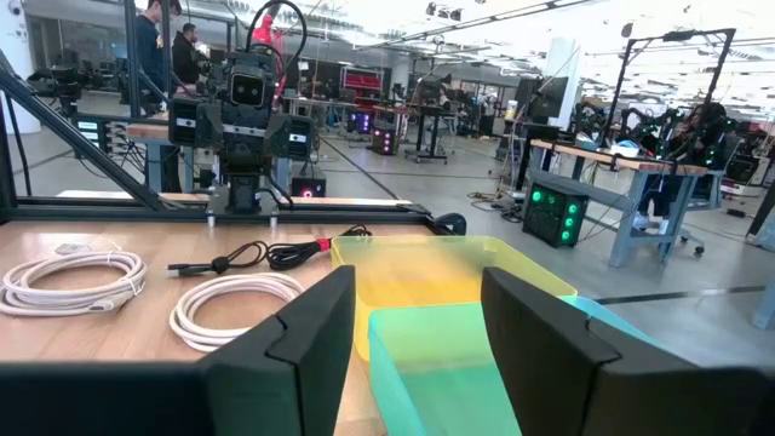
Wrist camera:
Prompt: What's the approach-axis offset to the teal bin at (437, 385) from the fingertips?
Response: about 18.5 cm

Prompt: Need the left-right offset of the teal bin at (437, 385) wrt the fingertips.
Response: 3.6 cm right

